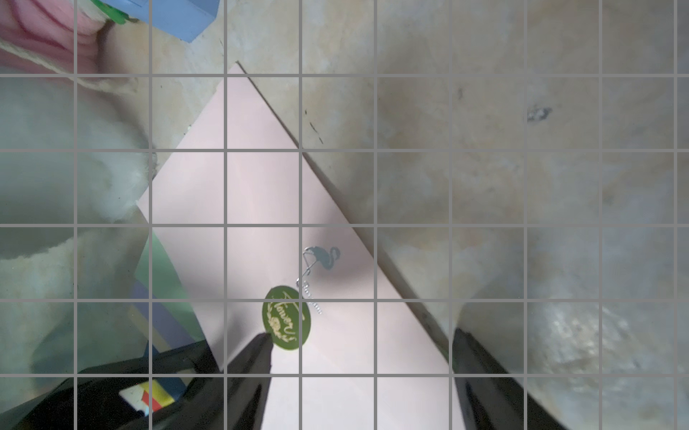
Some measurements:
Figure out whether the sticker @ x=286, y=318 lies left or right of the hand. Left.
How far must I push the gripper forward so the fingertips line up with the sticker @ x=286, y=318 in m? 0.031 m.
